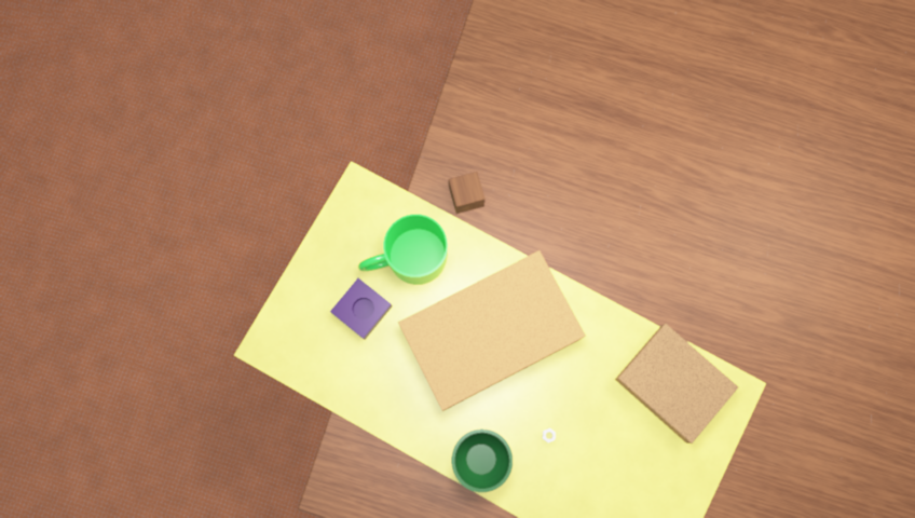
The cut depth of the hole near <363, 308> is 11 millimetres.
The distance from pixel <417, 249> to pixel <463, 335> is 146 millimetres.
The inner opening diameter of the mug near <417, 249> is 81 millimetres.
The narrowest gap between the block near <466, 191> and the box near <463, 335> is 98 millimetres.
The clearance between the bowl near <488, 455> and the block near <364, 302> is 185 millimetres.
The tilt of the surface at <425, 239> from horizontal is 0 deg.
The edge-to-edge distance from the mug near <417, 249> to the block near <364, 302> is 11 millimetres.
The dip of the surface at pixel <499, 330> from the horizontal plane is 0 deg.
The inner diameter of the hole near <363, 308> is 30 millimetres.
